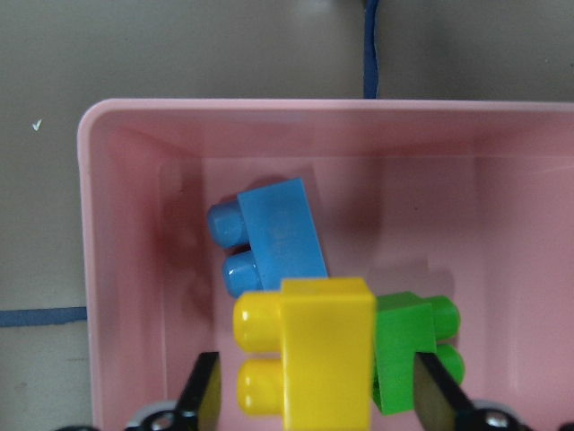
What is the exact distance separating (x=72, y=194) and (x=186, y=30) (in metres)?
0.123

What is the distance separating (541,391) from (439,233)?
0.138 meters

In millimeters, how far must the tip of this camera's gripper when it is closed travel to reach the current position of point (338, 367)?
10

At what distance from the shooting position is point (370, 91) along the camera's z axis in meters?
0.276

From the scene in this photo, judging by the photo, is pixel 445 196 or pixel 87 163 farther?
pixel 445 196

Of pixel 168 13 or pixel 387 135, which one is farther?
pixel 168 13

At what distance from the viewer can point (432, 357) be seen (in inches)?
6.41

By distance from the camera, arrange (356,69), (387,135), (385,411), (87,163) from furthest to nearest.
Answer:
1. (356,69)
2. (385,411)
3. (387,135)
4. (87,163)

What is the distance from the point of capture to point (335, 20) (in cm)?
27.0

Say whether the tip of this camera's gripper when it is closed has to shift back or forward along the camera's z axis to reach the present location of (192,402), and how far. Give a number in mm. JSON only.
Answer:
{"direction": "back", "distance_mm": 33}

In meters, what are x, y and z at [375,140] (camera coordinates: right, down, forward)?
(0.046, -0.041, 0.224)

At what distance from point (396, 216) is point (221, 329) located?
136mm

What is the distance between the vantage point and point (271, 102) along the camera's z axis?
0.162 meters

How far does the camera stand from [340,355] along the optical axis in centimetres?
16.6

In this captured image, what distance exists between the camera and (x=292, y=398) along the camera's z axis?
16.7 cm

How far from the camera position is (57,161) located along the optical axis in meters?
0.254

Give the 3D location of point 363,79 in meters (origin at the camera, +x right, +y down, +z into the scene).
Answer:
(0.049, -0.091, 0.275)

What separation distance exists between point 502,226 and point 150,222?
9.12 inches

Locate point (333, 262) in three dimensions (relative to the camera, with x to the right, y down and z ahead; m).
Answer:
(0.029, 0.030, 0.273)

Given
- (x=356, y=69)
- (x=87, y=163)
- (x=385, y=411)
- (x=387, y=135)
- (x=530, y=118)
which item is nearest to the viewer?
(x=87, y=163)

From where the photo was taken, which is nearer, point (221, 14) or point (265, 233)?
point (265, 233)

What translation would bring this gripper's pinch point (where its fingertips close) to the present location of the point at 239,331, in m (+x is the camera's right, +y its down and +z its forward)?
(-0.035, -0.005, 0.029)

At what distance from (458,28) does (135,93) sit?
21.7 centimetres

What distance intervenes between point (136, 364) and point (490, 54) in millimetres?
291

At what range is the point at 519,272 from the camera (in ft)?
0.949

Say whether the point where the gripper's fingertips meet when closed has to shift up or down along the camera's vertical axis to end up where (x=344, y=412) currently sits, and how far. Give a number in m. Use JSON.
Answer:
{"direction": "down", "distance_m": 0.022}

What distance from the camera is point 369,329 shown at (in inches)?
6.54
